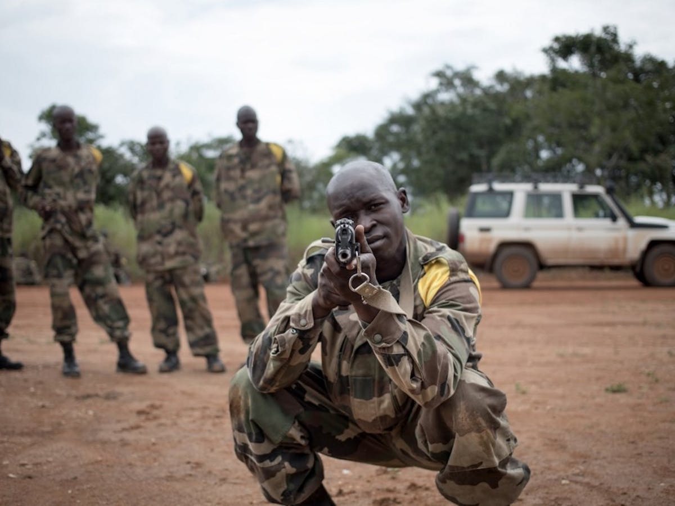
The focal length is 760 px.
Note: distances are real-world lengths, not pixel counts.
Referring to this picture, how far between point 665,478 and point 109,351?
5608 millimetres

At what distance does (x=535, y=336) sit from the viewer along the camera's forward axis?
7.87 m

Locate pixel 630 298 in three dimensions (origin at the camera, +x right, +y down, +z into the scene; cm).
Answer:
(441, 68, 1150)

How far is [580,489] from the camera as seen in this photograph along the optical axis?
326cm

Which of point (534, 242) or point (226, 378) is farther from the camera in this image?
point (534, 242)

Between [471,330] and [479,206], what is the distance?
11.5 meters

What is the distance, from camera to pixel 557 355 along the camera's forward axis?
21.5ft

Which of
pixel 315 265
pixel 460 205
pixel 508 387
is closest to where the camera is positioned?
pixel 315 265

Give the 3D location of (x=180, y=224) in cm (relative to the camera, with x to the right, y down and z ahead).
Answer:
(-135, -24, 655)

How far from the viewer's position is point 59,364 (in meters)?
6.61

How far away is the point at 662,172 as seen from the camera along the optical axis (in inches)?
807

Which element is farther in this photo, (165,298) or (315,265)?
(165,298)

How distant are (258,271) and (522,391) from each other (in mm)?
2461

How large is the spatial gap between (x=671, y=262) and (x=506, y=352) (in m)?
7.77

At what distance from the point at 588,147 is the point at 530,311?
38.2ft

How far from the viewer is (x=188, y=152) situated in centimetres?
2634

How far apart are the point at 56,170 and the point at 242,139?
155 cm

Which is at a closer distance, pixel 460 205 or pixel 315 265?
pixel 315 265

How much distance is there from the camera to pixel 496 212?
13664 mm

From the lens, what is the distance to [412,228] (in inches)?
659

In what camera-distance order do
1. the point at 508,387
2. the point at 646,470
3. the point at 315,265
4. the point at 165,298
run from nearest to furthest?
the point at 315,265
the point at 646,470
the point at 508,387
the point at 165,298

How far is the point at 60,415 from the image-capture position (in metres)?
4.77

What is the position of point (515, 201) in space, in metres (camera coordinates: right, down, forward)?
(3.17, -0.92, 13.57)
